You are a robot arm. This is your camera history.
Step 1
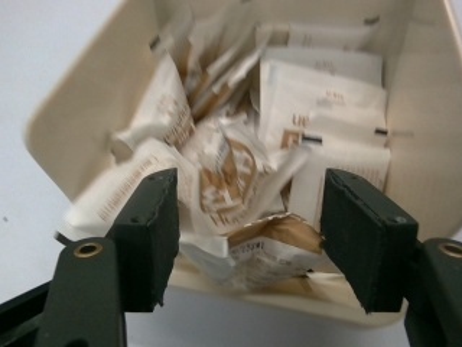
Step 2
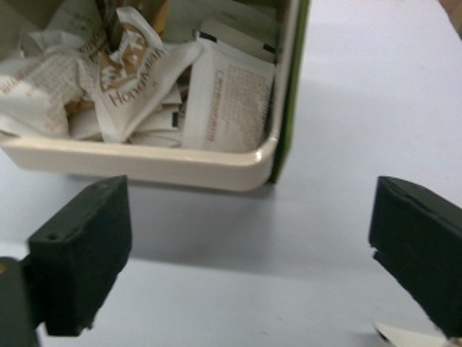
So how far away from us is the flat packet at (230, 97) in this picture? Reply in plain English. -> Approximately 14.2 cm.
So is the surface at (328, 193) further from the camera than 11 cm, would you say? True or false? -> True.
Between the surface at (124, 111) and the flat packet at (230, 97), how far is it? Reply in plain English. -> Around 4.9 cm.
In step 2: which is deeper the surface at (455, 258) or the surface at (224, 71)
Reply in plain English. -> The surface at (224, 71) is the farther one.
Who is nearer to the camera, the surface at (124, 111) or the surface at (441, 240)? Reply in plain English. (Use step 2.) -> The closer one is the surface at (441, 240).
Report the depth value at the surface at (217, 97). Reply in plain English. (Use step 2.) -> Estimated at 14.1 cm.
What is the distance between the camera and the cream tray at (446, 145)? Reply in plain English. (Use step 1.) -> Roughly 9.4 cm from the viewpoint.
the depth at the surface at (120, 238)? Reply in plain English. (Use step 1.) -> 7.1 cm from the camera.
